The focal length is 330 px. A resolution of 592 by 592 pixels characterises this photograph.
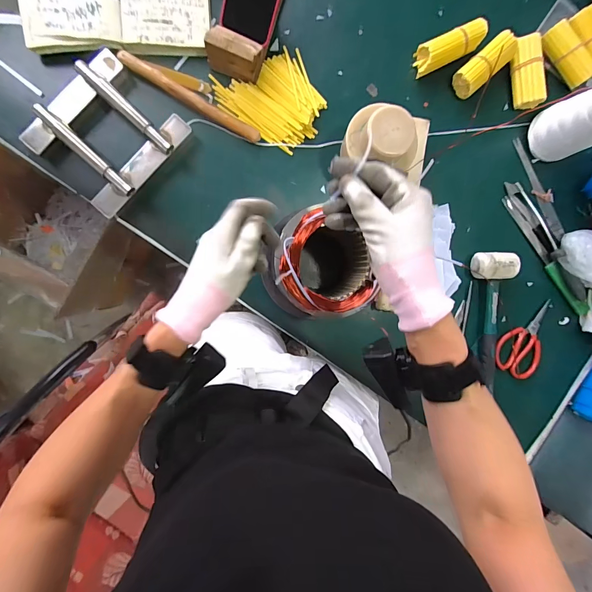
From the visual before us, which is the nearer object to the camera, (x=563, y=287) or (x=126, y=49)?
(x=126, y=49)

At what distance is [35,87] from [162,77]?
207 mm

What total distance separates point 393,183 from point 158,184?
1.401 feet

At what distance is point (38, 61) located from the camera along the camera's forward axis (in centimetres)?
53.6

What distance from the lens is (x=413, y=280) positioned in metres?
0.271

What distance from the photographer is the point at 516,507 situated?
26.7 centimetres

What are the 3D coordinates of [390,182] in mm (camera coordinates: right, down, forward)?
(78, -94, 272)

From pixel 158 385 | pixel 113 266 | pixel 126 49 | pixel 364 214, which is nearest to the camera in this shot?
pixel 364 214

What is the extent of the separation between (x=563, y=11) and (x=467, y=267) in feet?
1.587

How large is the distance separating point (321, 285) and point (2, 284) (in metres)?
1.229

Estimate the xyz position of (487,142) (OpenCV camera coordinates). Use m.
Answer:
(0.352, -0.283, 0.606)

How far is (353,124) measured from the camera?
0.499 m

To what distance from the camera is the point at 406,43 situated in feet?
1.880

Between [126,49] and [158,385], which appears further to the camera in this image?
[126,49]

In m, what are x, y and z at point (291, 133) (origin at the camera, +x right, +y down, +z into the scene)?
(-0.008, -0.278, 0.564)

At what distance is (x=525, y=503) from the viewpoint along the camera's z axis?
0.882 ft

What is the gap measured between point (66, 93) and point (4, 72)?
102 millimetres

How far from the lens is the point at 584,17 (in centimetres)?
56.3

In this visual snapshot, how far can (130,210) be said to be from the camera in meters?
0.552

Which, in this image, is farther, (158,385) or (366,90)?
(366,90)

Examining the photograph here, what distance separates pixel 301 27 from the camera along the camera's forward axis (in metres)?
0.562

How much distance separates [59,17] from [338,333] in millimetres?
663

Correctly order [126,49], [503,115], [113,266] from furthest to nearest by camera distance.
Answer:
[113,266] > [503,115] > [126,49]
